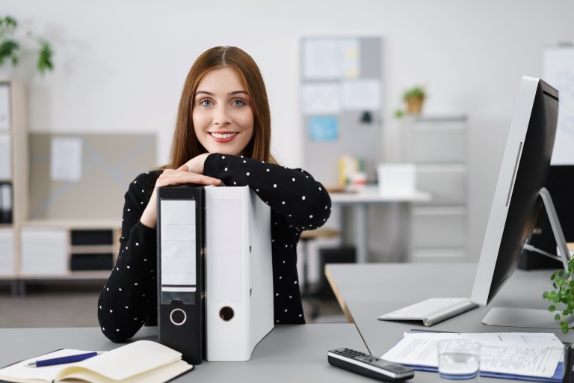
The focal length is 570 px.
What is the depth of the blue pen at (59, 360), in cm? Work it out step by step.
Edges: (28, 365), (97, 354)
Actual size parallel to the image plane ≈ 11.4 cm
Apparent size = √((97 − 28)² + (365 − 354)²) = 70 px
Distance from the camera = focal length × actual size / apparent size = 570 × 11.4 / 70 = 92.8 cm
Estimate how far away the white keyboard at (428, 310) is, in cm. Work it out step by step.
Edges: (378, 319), (477, 305)
Actual size parallel to the image plane ≈ 22.1 cm
Apparent size = √((477 − 378)² + (319 − 305)²) = 100 px
Distance from the camera = focal length × actual size / apparent size = 570 × 22.1 / 100 = 126.0 cm
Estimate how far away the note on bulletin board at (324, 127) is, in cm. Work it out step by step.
Edges: (307, 128), (338, 128)
Actual size parallel to the image plane ≈ 26.4 cm
Apparent size = 338 − 307 = 31 px
Distance from the camera = focal length × actual size / apparent size = 570 × 26.4 / 31 = 485.4 cm
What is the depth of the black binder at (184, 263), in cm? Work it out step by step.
Edges: (184, 184), (184, 360)
Actual size parallel to the image plane ≈ 28.3 cm
Apparent size = 360 − 184 = 176 px
Distance from the camera = focal length × actual size / apparent size = 570 × 28.3 / 176 = 91.7 cm
